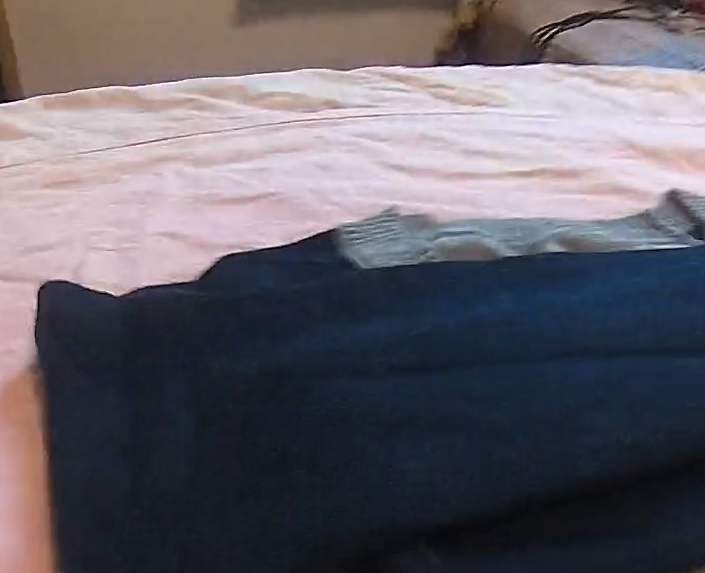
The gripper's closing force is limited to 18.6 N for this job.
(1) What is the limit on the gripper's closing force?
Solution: 18.6 N
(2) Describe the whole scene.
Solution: A dark navy piece of cloth or clothing lies across a wrinkled light pink sheet, with a grey ribbed item showing along its far edge. Behind the sheet is a plain beige surface, and some dark cords are visible at the top right.
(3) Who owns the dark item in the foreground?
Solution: The photo doesn't show who owns it, so I can't tell.
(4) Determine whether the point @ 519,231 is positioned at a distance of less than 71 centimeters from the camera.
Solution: Yep.
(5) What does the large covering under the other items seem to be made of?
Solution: Thin woven fabric
